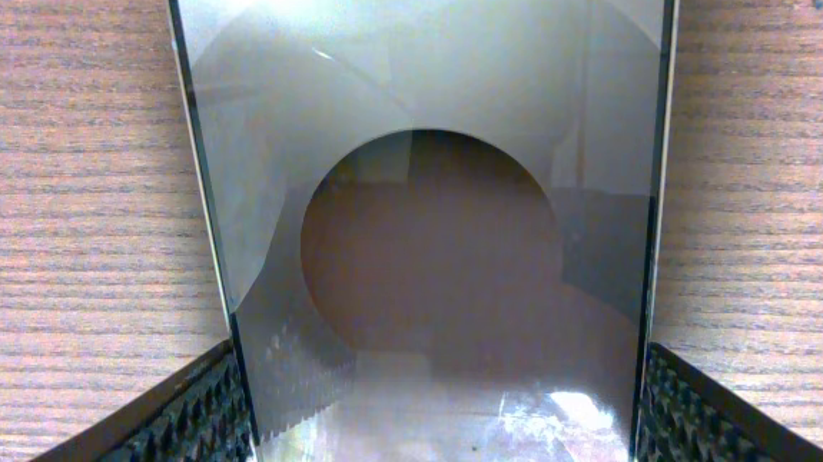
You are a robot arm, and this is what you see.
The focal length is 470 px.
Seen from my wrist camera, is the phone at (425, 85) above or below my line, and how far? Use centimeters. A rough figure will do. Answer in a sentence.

Looking through the wrist camera, the vertical separation between the gripper's forward line and the phone is 6 cm up.

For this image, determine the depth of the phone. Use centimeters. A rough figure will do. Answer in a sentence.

The phone sits 7 cm from the camera.

